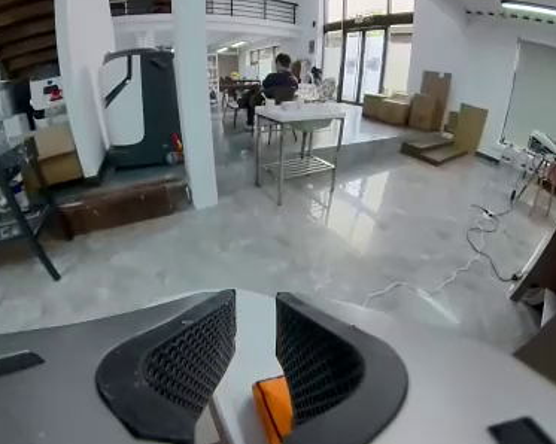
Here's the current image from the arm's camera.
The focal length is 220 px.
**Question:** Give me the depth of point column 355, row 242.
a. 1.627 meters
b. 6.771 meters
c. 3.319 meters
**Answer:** a

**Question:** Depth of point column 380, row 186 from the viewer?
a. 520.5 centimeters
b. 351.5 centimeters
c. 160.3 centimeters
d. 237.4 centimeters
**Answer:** d

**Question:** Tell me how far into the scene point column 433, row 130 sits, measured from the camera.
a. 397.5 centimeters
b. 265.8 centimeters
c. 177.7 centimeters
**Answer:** a

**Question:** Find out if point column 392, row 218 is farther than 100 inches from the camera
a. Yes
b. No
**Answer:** b

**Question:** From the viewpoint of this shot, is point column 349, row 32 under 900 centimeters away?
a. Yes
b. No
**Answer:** a

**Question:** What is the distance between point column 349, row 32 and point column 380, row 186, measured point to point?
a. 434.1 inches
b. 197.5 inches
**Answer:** b

